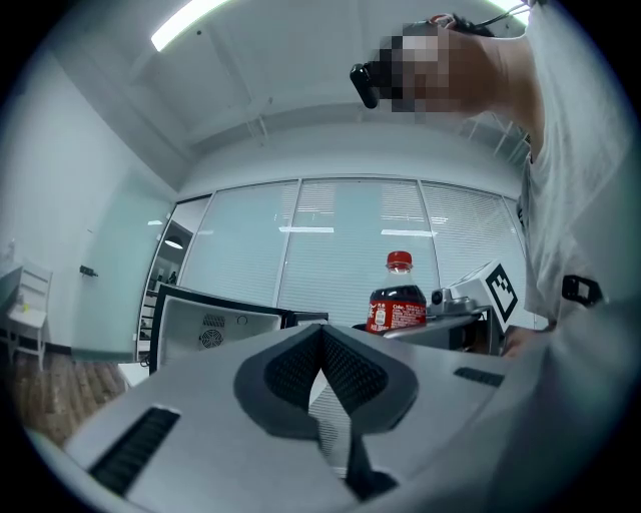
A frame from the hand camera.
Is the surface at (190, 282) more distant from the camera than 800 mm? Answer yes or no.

Yes.

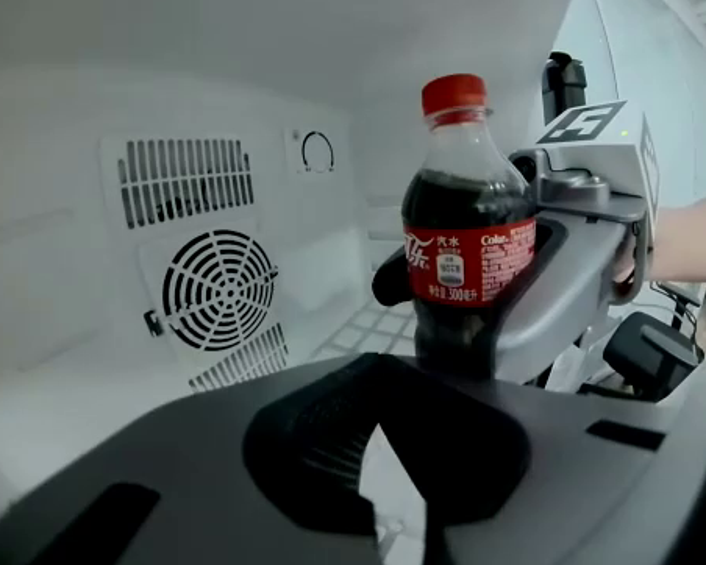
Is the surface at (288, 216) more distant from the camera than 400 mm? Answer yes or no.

No.

